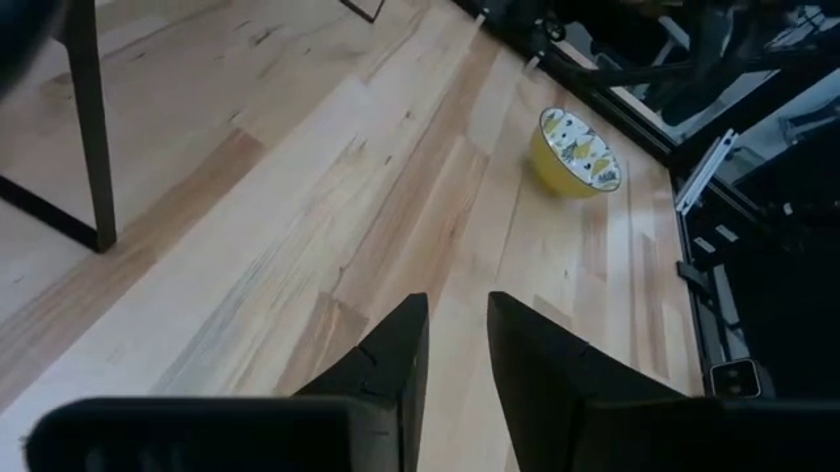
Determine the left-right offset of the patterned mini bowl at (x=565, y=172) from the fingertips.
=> Right: 5.5 inches.
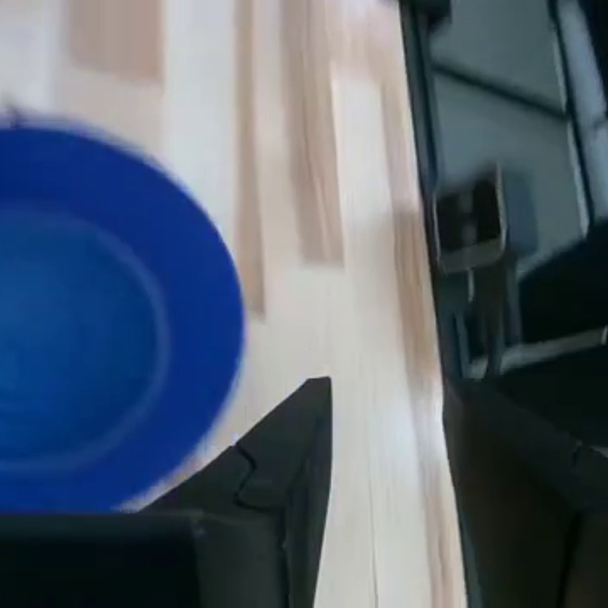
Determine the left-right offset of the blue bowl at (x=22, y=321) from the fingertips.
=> Left: 4.8 inches.
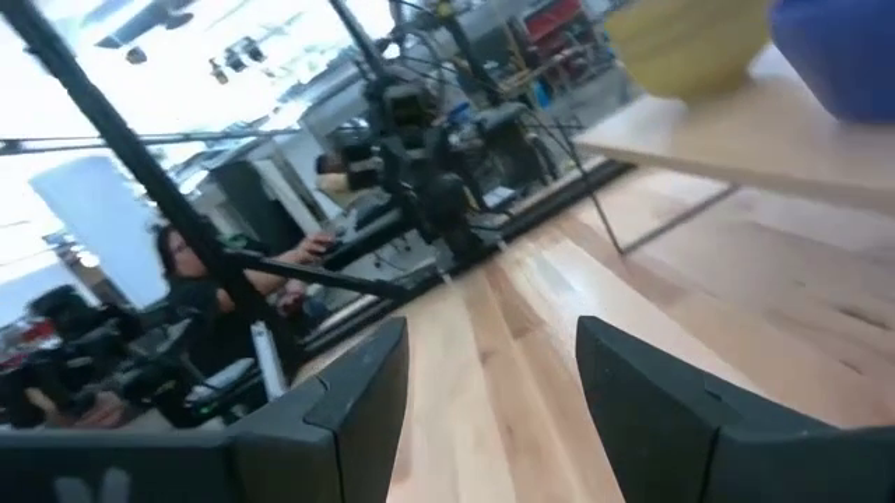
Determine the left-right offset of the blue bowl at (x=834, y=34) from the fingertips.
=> Right: 5.2 inches.
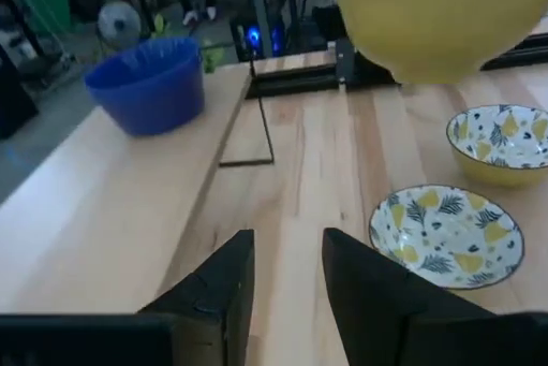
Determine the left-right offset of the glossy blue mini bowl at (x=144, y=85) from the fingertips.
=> Left: 4.4 inches.
